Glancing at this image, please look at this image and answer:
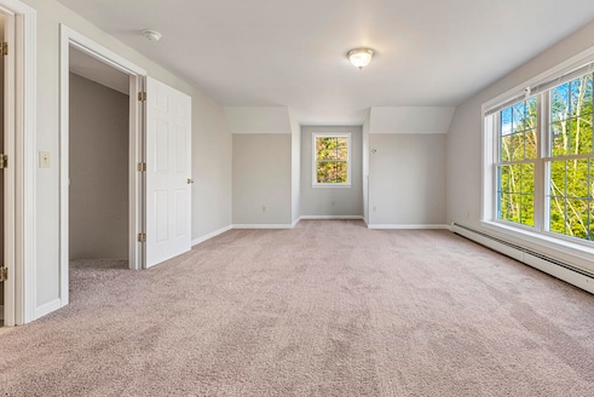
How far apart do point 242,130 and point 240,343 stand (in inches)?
196

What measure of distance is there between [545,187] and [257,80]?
3627 mm

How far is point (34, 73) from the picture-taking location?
7.34ft

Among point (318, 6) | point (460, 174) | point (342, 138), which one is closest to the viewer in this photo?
point (318, 6)

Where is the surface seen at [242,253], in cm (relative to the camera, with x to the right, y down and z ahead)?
(-65, 68, 409)

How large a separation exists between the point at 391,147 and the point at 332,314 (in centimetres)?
446

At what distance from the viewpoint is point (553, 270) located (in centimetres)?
270

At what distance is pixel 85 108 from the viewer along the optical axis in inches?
155

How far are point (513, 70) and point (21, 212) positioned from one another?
469cm

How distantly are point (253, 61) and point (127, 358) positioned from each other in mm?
2925

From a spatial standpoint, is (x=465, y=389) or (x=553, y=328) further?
(x=553, y=328)

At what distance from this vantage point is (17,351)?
1.86 meters

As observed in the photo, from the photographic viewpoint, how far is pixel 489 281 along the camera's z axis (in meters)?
2.66

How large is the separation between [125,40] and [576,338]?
13.6ft

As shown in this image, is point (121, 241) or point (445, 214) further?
point (445, 214)

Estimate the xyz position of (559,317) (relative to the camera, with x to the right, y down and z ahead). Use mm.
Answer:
(1727, 779, 1898)

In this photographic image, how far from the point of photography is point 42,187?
237 cm

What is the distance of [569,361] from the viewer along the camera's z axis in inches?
56.2

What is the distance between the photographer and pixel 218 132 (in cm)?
567

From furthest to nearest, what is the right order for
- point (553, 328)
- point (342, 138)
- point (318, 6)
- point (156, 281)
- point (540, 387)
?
point (342, 138)
point (156, 281)
point (318, 6)
point (553, 328)
point (540, 387)

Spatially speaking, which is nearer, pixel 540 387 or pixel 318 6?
pixel 540 387

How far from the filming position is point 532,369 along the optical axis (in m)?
1.38

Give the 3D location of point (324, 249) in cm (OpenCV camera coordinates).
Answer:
(40, 67, 419)
